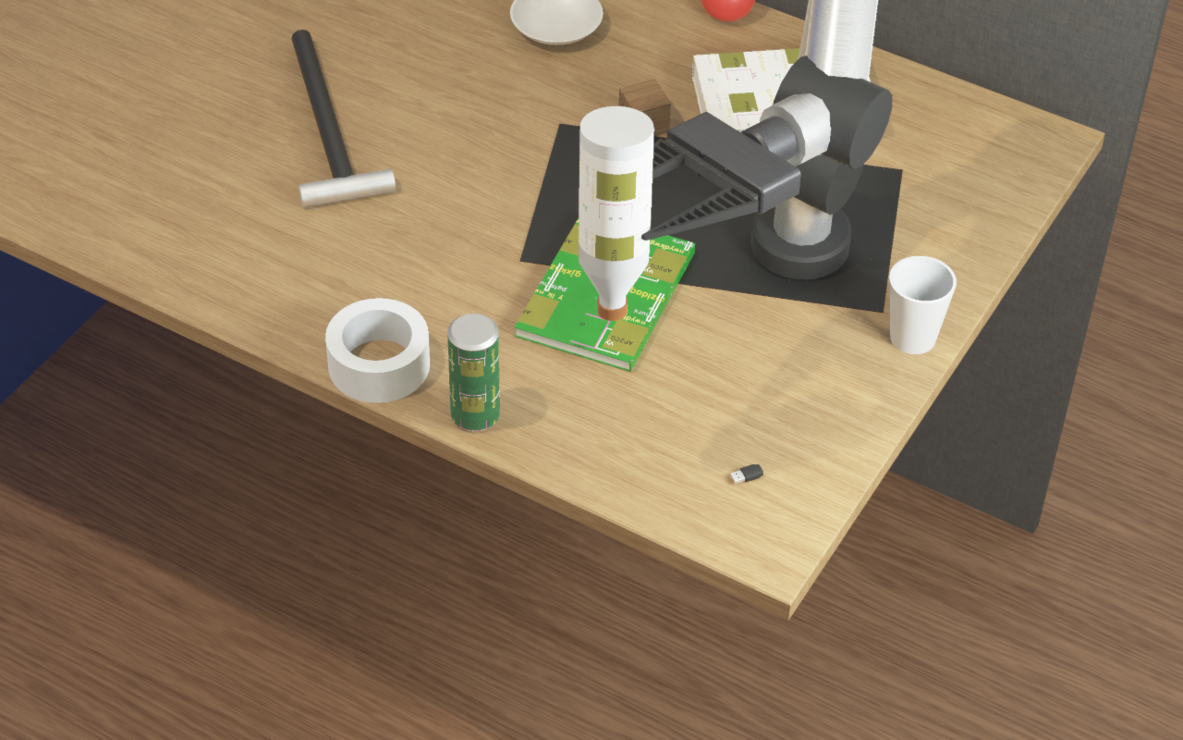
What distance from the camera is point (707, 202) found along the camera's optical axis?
2.274 metres

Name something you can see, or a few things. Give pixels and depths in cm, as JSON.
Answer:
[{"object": "cube", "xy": [648, 103], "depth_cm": 282.7}, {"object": "USB stick", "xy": [747, 474], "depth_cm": 248.6}]

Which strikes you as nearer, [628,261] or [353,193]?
[628,261]

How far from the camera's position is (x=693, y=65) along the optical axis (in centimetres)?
291.8

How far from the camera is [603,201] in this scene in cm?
219.9

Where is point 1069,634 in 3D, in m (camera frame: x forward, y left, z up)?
(3.453, -0.698, -0.385)

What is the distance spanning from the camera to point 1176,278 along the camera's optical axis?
395.8 cm

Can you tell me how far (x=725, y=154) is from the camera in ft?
7.593

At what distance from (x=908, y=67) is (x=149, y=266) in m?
0.974

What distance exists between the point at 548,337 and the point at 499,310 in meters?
0.081

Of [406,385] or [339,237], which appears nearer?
[406,385]

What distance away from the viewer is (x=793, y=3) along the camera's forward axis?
3144 millimetres

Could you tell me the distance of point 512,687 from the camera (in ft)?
11.059

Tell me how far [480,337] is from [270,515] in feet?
4.002

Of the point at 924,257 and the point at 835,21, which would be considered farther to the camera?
the point at 924,257

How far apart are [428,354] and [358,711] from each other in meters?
0.925

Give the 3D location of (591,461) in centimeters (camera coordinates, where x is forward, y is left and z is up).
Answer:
(250.7, 0.0, -9.6)

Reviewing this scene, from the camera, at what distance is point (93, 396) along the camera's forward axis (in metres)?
3.734
